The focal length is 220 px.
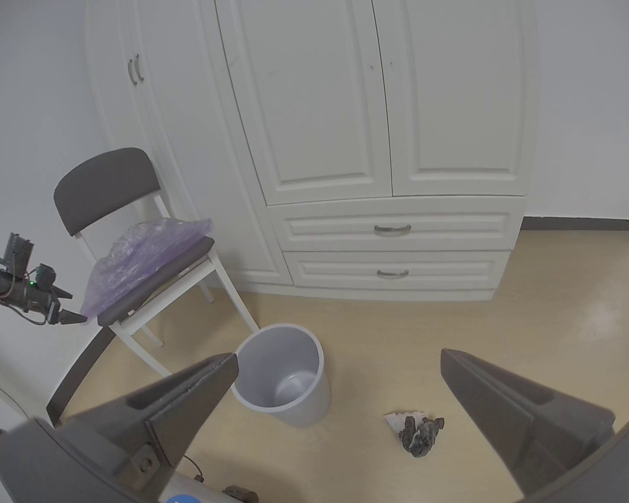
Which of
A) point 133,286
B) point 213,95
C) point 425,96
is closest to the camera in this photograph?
point 425,96

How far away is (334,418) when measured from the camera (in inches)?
21.00

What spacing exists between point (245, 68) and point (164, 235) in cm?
50.8

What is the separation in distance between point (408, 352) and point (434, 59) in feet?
2.69

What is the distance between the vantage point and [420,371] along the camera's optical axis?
581 mm

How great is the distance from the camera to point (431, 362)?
1.948ft

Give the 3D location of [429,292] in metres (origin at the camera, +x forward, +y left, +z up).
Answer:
(0.749, -0.425, -0.156)

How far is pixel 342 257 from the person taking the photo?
758 mm

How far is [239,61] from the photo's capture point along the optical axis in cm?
46.1

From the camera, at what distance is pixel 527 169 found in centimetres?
40.3

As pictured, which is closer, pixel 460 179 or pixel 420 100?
pixel 420 100

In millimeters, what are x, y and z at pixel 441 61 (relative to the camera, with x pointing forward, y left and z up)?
(343, -276, 427)

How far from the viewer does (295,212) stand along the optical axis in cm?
69.6

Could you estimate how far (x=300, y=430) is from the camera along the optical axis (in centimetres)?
52.2

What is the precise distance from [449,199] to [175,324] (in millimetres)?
1253

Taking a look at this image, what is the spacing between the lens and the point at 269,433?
0.53m

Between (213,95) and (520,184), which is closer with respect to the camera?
(520,184)

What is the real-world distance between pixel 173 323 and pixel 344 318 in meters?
0.84

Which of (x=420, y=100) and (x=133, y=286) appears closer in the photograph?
(x=420, y=100)

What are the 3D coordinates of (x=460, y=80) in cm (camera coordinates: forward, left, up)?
(35.3, -32.6, 39.0)

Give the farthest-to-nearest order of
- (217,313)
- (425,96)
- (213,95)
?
(217,313)
(213,95)
(425,96)

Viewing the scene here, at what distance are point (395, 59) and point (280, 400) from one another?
38.11 inches

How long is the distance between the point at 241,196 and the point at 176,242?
270 mm
